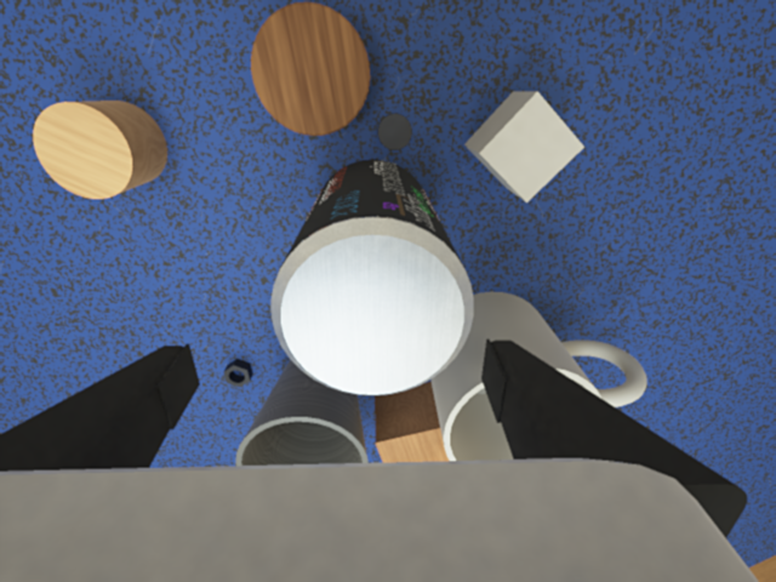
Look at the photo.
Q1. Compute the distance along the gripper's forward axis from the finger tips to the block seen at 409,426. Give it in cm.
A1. roughly 10.6 cm

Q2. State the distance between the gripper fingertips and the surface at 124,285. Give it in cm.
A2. roughly 21.2 cm

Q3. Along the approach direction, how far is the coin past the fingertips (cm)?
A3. roughly 14.5 cm

